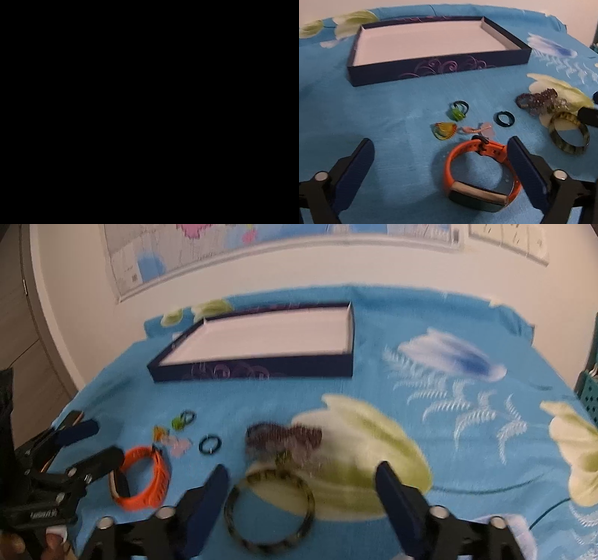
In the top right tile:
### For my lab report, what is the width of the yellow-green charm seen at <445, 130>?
2.3 centimetres

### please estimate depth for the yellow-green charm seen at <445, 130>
16.2 centimetres

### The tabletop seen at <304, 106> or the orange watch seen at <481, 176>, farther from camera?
the tabletop

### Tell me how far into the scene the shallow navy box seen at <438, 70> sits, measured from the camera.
24.5 centimetres

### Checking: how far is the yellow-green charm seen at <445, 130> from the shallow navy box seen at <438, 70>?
10.5 centimetres

